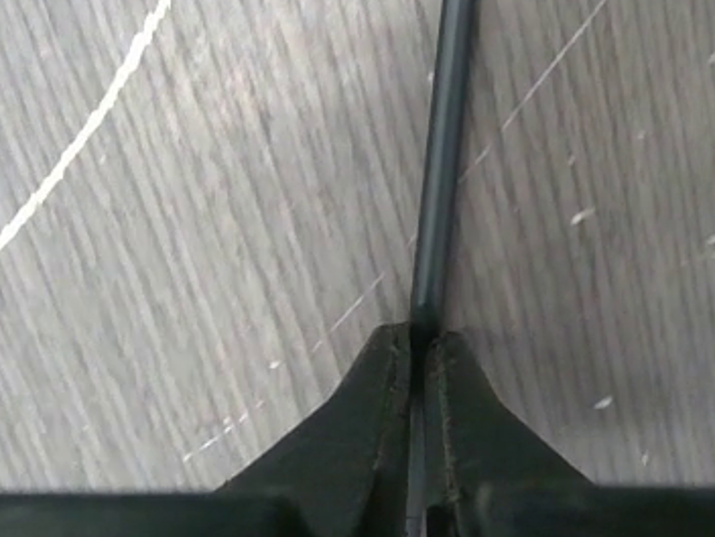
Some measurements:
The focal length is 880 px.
Camera distance of pixel (x=506, y=33)? Give it in millimeters. Leave out the unit.
132
Please tell me the depth of pixel (x=141, y=47) as seen from the camera. Give it in millimeters. Leave out the unit.
140
Checking: how far is pixel (x=334, y=149) from my camera right now? Give it in millimeters. Leave out the unit.
142
From where this photo was taken, how far away is pixel (x=11, y=186)? Give it in millimeters. Leave out the unit.
151
For this image, determine the depth of pixel (x=328, y=98). Give it in millimeters. Leave out the unit.
139
Estimate the distance that separates pixel (x=11, y=186) and pixel (x=141, y=47). Give it in millimeters. Leave out the unit.
33
camera to pixel (x=476, y=39) distance pls
Give it in millimeters. Leave out the unit.
133
